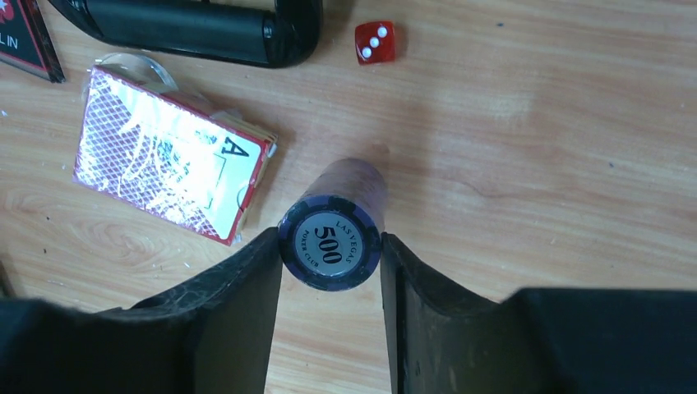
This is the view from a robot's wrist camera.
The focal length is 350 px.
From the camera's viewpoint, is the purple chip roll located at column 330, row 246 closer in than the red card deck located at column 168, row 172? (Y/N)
Y
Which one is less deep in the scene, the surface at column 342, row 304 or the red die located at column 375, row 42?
the red die located at column 375, row 42
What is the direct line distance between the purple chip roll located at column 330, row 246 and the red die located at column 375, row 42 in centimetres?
9 centimeters
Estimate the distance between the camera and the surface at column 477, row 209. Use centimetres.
19 centimeters
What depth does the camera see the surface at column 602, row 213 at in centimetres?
18 centimeters
